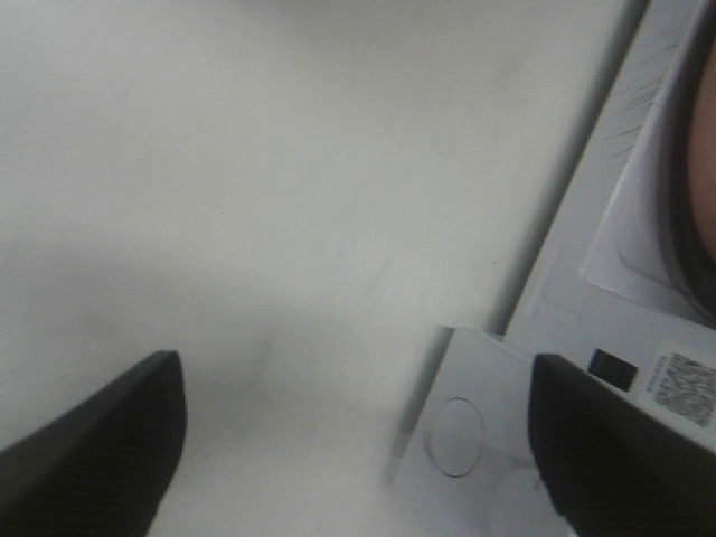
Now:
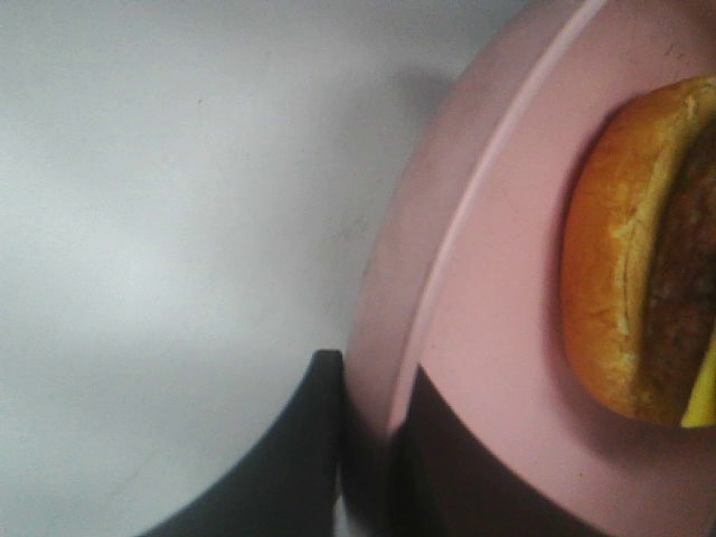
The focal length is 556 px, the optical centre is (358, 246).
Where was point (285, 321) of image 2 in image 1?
[470, 161]
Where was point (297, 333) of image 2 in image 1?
[479, 170]
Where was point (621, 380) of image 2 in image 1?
out of view
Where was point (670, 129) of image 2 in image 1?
out of view
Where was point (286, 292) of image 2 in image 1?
[468, 137]
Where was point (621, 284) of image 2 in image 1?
out of view
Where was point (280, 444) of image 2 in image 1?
on the gripper
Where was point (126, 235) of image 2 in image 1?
[356, 103]
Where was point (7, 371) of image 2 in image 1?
[298, 212]
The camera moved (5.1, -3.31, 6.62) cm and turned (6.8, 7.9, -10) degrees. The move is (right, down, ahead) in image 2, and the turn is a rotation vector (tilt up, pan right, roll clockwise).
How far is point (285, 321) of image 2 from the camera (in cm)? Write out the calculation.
Same point in image 1: (470, 161)
Lens distortion: small
With the camera's turn undone = (470, 161) rotated by (-6.8, -7.9, 10) degrees = (398, 242)
Disparity in x = 398 - 285 = 113 px
Pixels from centre = 398 - 358 = 40 px
Depth = (focal length · move right - pixels from centre · move ahead) / disparity = (556 · 5.1 - 40 · 6.62) / 113 = (2835.6 - 264.8) / 113 = 2570.8 / 113 = 22.8 cm
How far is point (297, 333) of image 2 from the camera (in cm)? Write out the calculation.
Same point in image 1: (479, 170)
Lens distortion: small
With the camera's turn undone = (479, 170) rotated by (-6.8, -7.9, 10) degrees = (406, 252)
Disparity in x = 406 - 297 = 109 px
Pixels from centre = 406 - 358 = 48 px
Depth = (focal length · move right - pixels from centre · move ahead) / disparity = (556 · 5.1 - 48 · 6.62) / 109 = (2835.6 - 317.76) / 109 = 2517.84 / 109 = 23.1 cm
